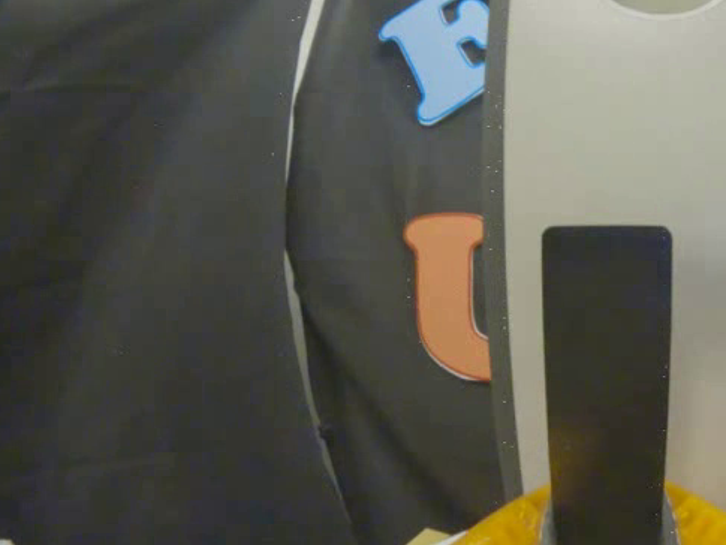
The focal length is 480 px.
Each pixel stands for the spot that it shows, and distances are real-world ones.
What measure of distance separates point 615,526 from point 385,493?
0.868 m

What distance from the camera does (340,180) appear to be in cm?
92.4

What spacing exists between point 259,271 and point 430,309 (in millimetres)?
361

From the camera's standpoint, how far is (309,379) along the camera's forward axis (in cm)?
97.1

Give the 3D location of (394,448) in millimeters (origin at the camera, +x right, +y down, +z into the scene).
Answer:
(35, 364, 845)

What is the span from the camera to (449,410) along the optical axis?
2.499 ft

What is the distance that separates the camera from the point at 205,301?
88.5 centimetres

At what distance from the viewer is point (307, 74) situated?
1016 mm

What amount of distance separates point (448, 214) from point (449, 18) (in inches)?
18.86

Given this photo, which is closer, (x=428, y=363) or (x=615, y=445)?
(x=615, y=445)

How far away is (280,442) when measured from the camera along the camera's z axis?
903 millimetres

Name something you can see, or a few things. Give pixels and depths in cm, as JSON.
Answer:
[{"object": "tall black handle", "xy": [606, 416], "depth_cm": 11.0}]

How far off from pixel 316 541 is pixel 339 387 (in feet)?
1.305

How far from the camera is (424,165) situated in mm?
828

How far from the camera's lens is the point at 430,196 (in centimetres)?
81.2

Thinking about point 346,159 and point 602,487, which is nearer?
point 602,487

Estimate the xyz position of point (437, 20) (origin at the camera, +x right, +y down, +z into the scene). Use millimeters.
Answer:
(85, -585, 864)
